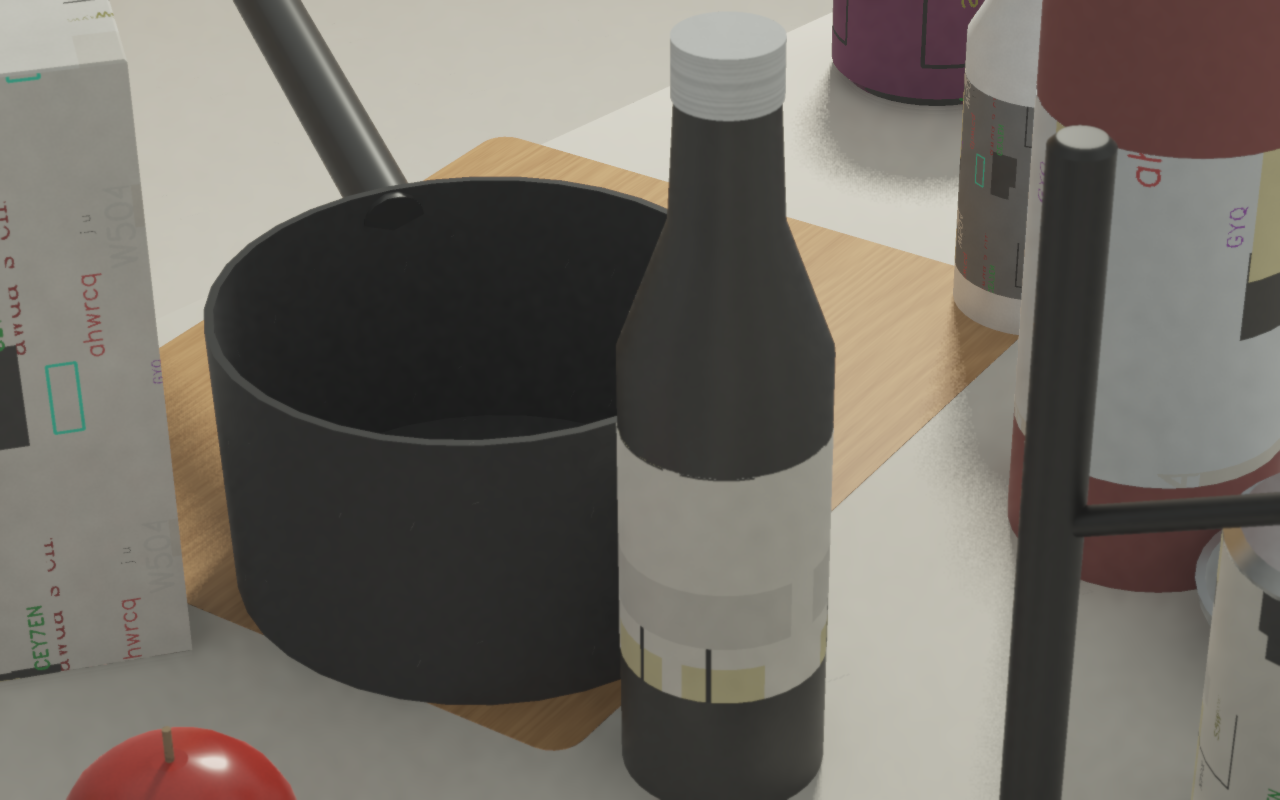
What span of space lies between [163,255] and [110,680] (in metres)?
1.561

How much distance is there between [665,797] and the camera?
32.91 inches

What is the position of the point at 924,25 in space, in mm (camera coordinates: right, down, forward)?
(119, -157, 1207)

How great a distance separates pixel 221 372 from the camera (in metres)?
0.866

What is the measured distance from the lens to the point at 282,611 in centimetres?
89.0

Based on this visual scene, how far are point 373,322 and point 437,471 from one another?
0.162 metres

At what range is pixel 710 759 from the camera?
822mm

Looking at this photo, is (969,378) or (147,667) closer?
(147,667)

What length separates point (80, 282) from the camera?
82.6 cm

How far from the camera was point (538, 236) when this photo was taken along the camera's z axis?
3.200 feet

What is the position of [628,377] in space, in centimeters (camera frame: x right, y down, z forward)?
(-0.3, -0.6, 77.4)

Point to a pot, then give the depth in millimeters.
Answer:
(432, 359), 998 millimeters

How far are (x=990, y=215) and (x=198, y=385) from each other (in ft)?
0.962

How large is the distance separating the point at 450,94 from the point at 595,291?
172.9cm

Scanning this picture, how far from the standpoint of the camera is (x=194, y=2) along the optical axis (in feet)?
9.413

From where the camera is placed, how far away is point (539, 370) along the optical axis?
1.001m

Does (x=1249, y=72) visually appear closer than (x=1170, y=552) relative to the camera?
Yes

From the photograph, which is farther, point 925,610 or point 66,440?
point 925,610
